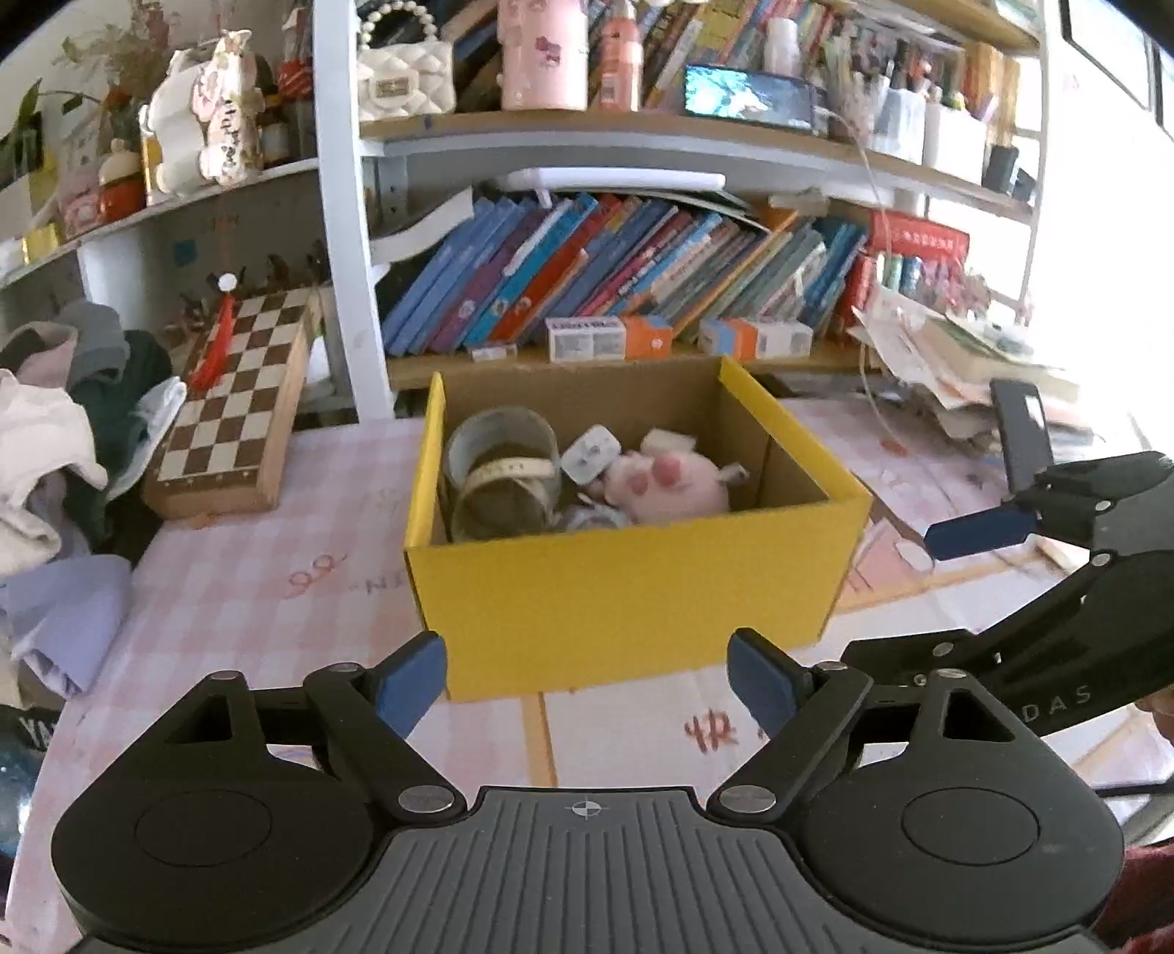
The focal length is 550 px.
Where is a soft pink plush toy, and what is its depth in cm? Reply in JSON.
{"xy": [662, 488], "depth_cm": 36.9}
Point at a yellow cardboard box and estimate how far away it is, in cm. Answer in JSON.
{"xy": [556, 610], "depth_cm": 26.5}
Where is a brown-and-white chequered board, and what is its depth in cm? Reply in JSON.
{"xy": [226, 435], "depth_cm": 43.1}
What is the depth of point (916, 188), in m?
0.606
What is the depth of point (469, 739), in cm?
27.9
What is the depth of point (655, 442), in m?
0.438
